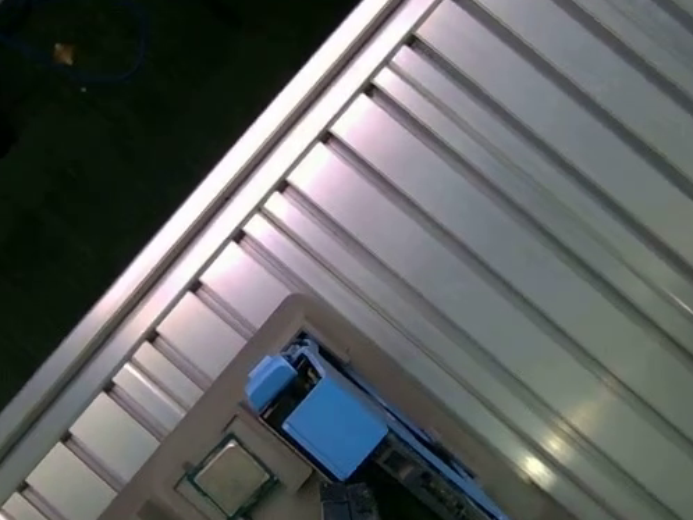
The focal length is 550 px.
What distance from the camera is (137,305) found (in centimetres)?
32.2

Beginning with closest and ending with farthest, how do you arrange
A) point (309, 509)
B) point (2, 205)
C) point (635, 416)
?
point (309, 509)
point (635, 416)
point (2, 205)

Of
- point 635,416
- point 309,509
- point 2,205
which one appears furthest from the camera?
point 2,205

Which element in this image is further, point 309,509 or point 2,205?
point 2,205

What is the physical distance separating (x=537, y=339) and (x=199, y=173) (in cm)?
93.8

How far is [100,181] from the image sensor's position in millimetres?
1131

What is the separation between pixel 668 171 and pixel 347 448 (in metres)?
0.282

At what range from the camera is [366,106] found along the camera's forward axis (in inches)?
13.24

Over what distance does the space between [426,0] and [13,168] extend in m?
1.089

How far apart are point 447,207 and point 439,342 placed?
8.0cm

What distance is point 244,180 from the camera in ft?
1.111

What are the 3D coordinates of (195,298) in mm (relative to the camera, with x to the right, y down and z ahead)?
(-90, 23, 322)

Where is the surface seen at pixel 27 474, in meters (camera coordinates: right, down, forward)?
(-0.190, 0.128, 0.309)

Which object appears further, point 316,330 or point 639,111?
point 639,111

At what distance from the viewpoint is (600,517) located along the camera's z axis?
32.5cm

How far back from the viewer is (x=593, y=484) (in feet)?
1.070

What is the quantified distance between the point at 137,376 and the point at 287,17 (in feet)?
3.380

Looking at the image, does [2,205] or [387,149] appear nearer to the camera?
[387,149]

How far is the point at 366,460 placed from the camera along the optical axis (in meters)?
0.169

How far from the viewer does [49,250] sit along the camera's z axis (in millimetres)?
1119

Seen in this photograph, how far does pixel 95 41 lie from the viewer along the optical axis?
3.766 ft

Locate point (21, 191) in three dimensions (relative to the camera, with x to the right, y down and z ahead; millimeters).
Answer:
(-689, -147, 1123)

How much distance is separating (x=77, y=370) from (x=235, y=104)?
3.009 feet
